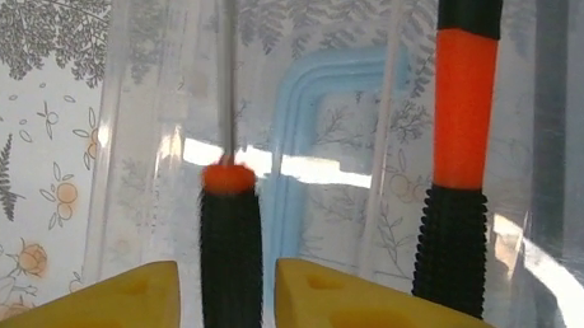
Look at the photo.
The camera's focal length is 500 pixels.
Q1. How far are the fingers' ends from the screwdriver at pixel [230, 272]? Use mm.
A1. 5 mm from the fingertips.

